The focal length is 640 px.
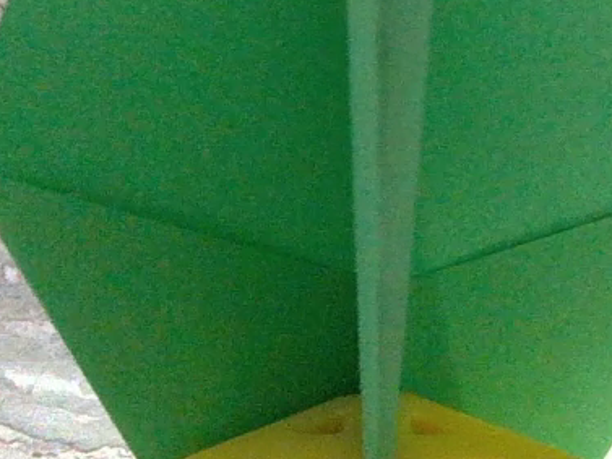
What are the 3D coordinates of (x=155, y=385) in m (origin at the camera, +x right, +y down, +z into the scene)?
(-0.020, 0.021, 0.089)

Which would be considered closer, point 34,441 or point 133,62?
point 133,62

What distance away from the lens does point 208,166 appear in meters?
0.08

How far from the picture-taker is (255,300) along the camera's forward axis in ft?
0.28

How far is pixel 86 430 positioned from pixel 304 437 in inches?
2.40

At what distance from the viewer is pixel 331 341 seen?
88 millimetres

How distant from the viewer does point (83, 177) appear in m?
0.08

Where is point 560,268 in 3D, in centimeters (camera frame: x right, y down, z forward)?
(3.6, 0.5, 8.6)

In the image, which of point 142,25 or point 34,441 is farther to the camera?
point 34,441

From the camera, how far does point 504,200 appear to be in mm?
83

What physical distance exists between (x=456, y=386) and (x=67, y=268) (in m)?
0.06

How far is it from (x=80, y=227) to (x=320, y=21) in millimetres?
39

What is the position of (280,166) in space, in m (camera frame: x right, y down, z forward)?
(-0.003, -0.008, 0.081)

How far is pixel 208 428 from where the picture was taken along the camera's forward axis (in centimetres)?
9.2

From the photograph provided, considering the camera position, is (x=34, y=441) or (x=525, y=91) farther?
(x=34, y=441)

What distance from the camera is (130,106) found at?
0.263 ft

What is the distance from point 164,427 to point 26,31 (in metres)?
0.06

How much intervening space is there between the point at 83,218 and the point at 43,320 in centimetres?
4.6

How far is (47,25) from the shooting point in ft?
0.26

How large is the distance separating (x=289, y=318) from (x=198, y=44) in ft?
0.12

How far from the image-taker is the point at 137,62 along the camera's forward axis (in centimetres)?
8.0
